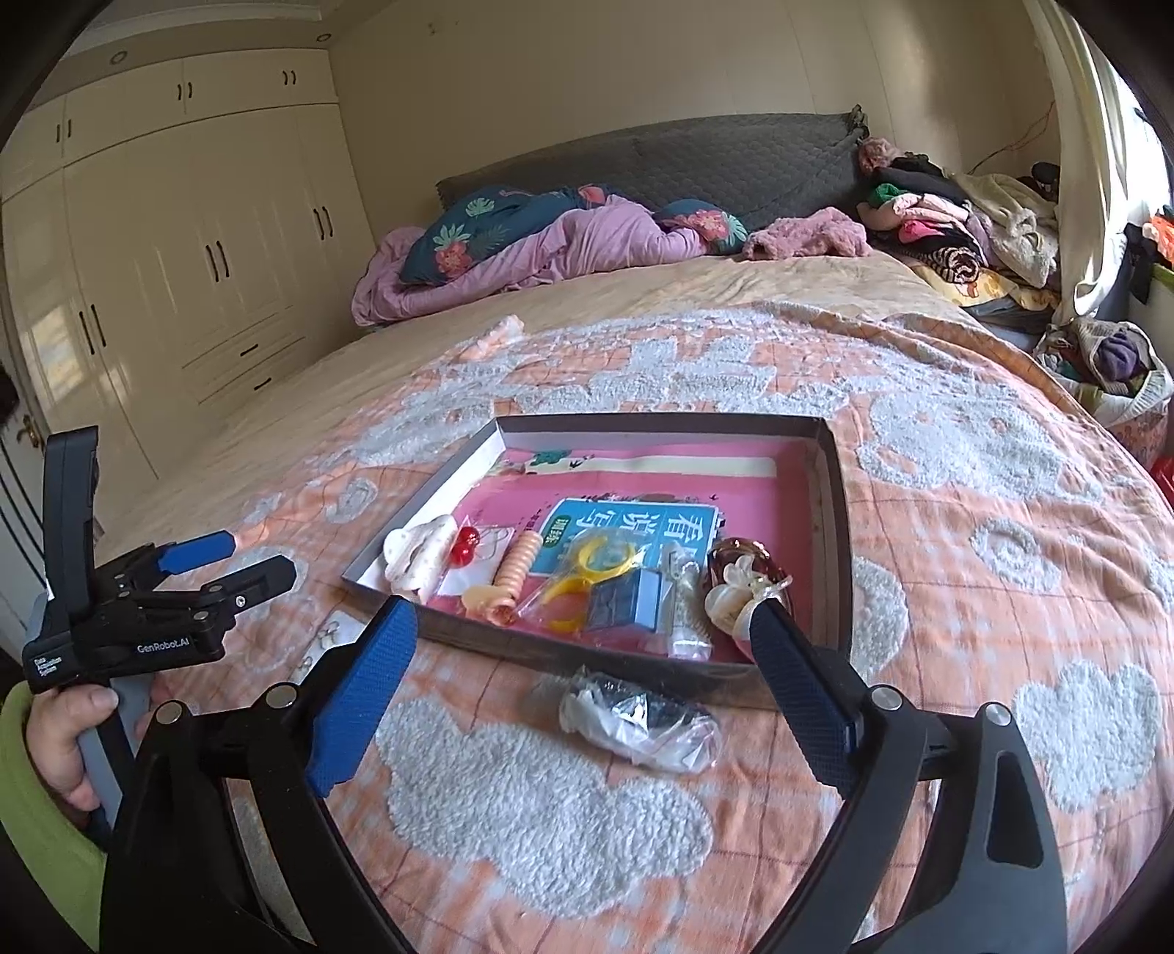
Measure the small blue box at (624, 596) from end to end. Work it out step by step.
Real span ≈ 3.2 cm
Opposite edges: (619, 635), (628, 571)
Span in the image = √((628 - 619)² + (635 - 571)²) = 65 px
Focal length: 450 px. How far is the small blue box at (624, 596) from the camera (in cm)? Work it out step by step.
Depth = focal length × real span / span in the image = 450 × 3.2 / 65 = 22.2 cm
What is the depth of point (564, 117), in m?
1.710
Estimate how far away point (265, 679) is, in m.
0.246
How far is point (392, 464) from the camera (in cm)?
45.5
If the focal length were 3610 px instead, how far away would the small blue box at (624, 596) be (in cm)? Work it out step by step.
Depth = focal length × real span / span in the image = 3610 × 3.2 / 65 = 177.7 cm
